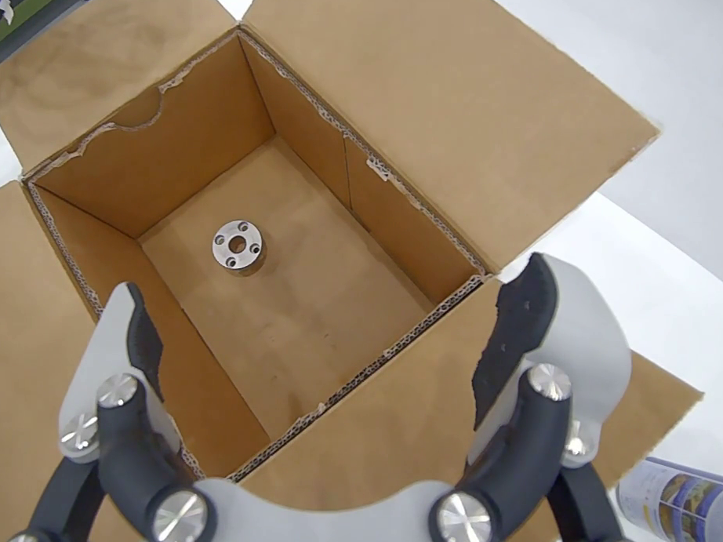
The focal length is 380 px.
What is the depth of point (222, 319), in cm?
41.1
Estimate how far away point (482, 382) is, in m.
0.093
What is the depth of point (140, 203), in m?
0.408
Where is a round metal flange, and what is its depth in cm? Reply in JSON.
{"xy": [237, 245], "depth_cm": 41.8}
